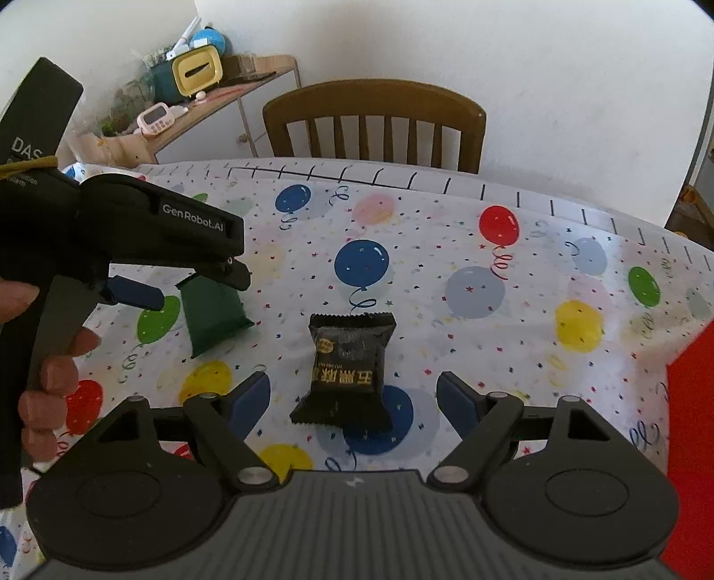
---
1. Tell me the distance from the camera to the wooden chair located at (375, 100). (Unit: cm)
56.1 cm
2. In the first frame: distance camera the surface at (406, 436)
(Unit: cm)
17.7 cm
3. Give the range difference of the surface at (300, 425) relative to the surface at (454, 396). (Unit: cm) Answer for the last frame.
8.0 cm
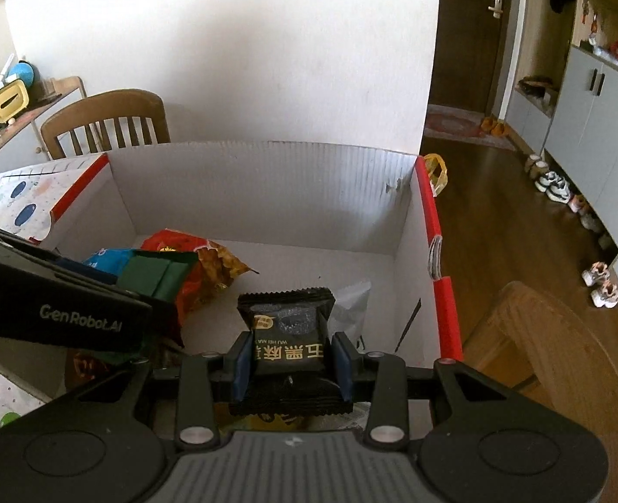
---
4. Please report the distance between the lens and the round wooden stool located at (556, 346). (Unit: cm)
21.5 cm
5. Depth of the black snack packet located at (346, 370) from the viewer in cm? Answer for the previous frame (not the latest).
18.1 cm
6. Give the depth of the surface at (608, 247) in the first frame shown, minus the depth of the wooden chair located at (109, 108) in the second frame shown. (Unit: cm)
-43.3 cm
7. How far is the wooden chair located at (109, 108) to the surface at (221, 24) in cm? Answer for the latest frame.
44.3 cm
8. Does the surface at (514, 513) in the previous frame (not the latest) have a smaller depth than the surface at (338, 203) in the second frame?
yep
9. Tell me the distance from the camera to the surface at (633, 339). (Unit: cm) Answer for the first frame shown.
18.7 cm
